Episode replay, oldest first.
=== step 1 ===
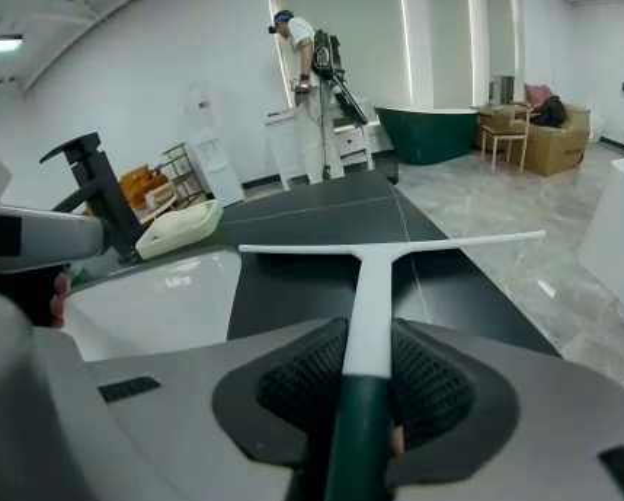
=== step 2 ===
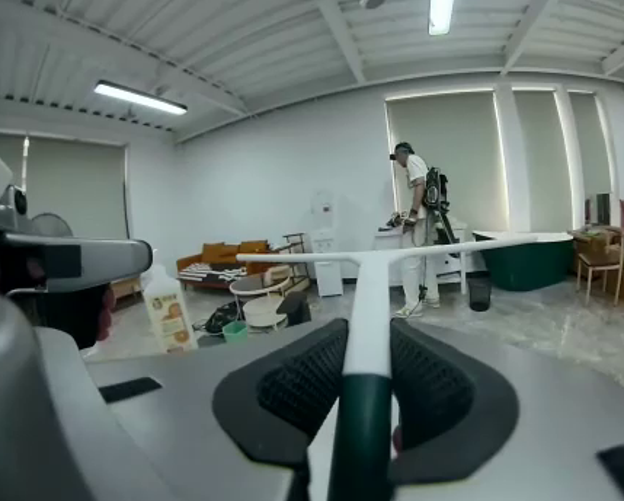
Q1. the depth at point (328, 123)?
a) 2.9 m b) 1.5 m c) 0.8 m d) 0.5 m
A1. a

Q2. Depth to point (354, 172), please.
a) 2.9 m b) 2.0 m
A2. a

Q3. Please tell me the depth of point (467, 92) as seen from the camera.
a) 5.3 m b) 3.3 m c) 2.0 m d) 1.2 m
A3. c

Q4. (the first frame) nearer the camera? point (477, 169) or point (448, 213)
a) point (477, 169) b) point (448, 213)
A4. b

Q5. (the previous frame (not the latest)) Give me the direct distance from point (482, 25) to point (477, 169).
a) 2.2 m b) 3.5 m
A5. a

